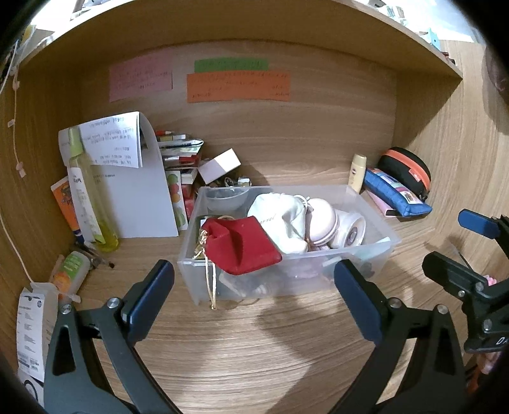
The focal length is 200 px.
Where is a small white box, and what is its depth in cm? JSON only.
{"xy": [219, 166], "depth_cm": 33.1}
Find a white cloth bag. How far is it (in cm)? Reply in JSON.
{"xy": [280, 217], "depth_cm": 18.9}
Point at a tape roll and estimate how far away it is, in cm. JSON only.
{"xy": [350, 231], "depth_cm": 24.3}
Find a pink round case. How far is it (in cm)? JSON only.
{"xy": [321, 223], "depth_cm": 22.9}
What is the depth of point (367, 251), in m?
0.188
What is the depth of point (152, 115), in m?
0.325
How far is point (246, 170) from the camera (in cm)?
41.9
